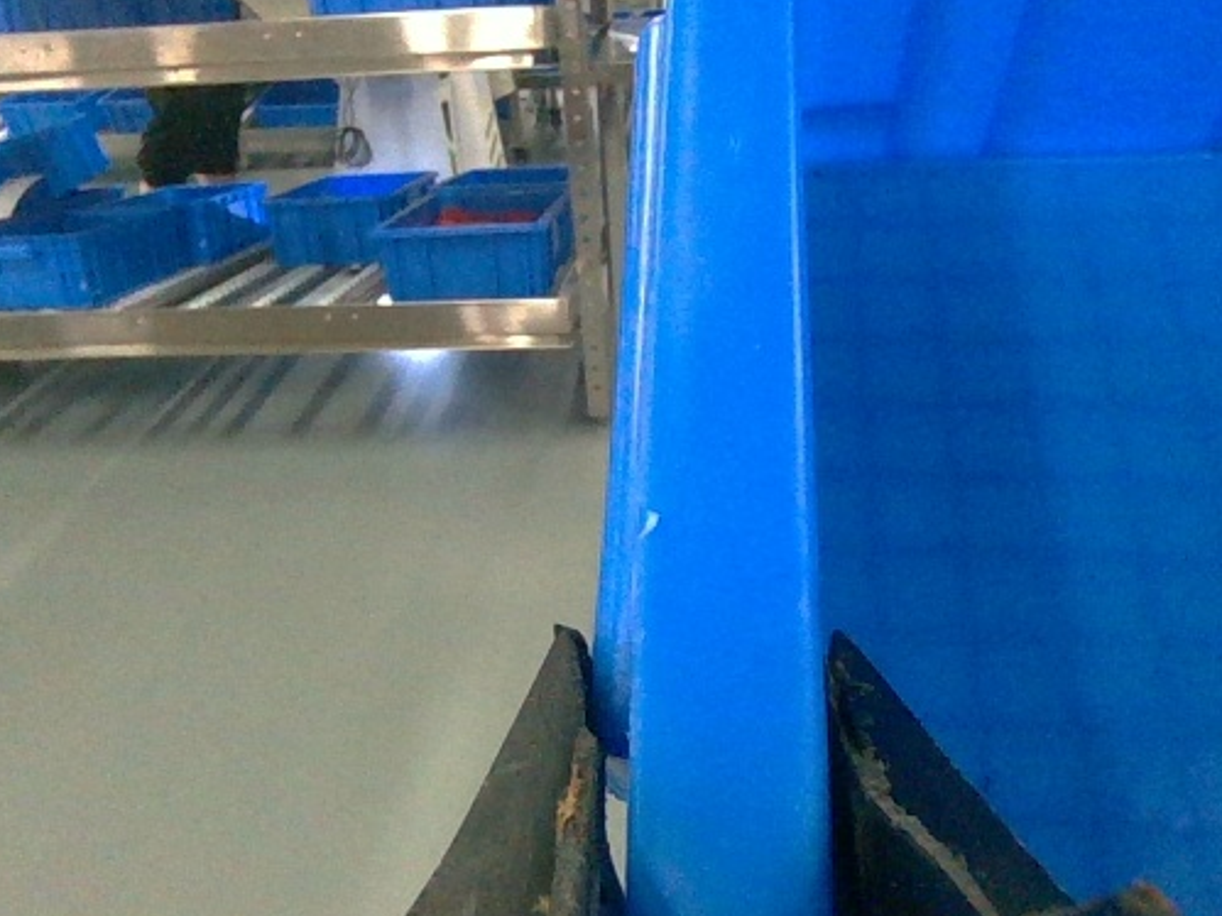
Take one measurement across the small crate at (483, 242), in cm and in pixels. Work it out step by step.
Physical size ≈ 35.0 cm
Endpoints: (381, 246), (554, 240)
Size in pixels = √((554 − 381)² + (246 − 240)²) = 173 px
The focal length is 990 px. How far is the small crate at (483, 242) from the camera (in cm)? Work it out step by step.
Depth = focal length × physical size ÷ size in pixels = 990 × 35.0 ÷ 173 = 200.3 cm
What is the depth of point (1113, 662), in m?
0.227
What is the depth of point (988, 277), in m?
0.275
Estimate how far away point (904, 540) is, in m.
0.246
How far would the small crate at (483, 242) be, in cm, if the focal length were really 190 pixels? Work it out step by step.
Depth = focal length × physical size ÷ size in pixels = 190 × 35.0 ÷ 173 = 38.4 cm
